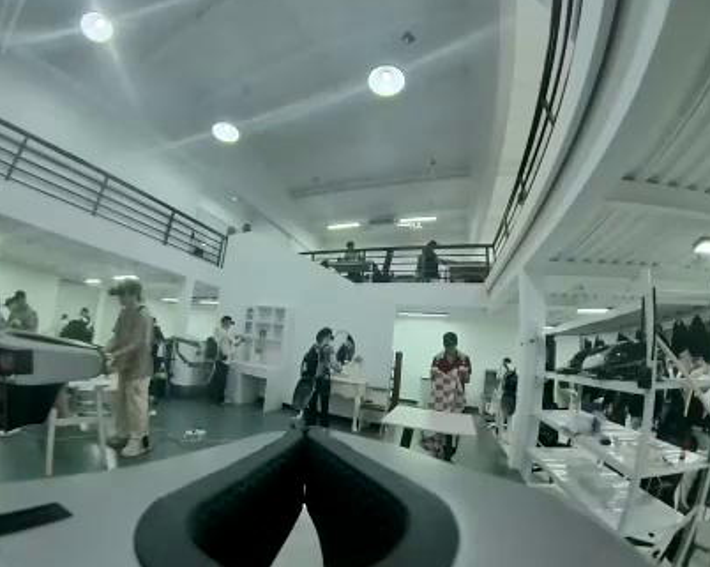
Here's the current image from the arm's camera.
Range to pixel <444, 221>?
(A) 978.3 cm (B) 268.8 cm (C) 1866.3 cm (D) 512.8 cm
A

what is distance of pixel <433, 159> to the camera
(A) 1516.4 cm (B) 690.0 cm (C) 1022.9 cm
B

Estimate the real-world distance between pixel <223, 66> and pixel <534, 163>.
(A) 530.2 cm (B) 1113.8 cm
A

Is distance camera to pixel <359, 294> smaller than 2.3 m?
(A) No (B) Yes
A

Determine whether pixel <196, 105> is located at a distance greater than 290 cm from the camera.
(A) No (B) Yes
B

